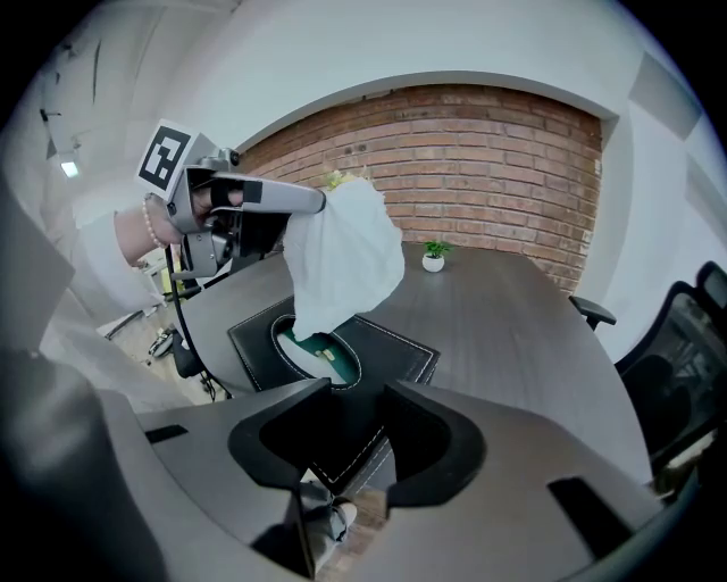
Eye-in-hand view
camera depth of the white tissue at [341, 256] (meters): 0.16
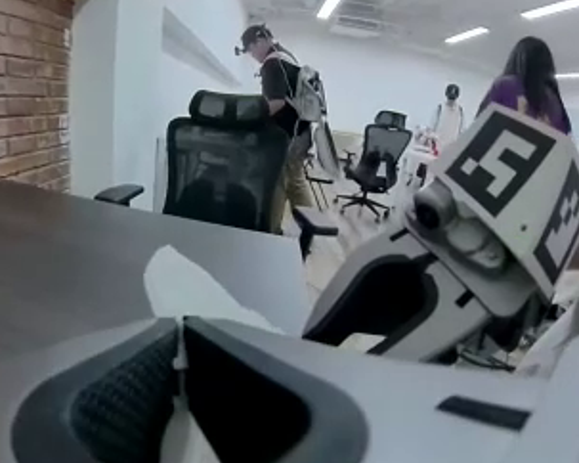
camera depth of the spot at pixel [180, 129] (meters): 1.11
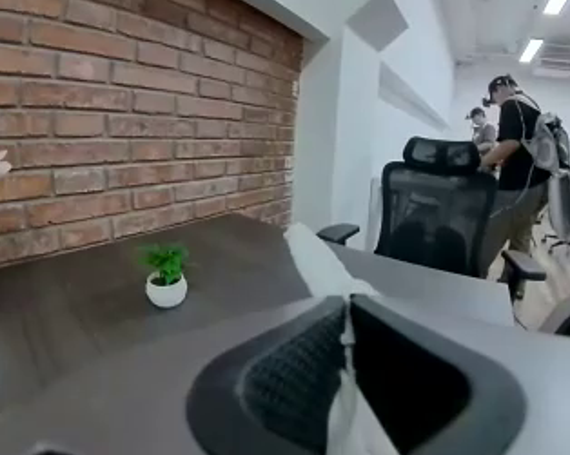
camera depth of the small potted plant at [167, 280] (meters): 0.42
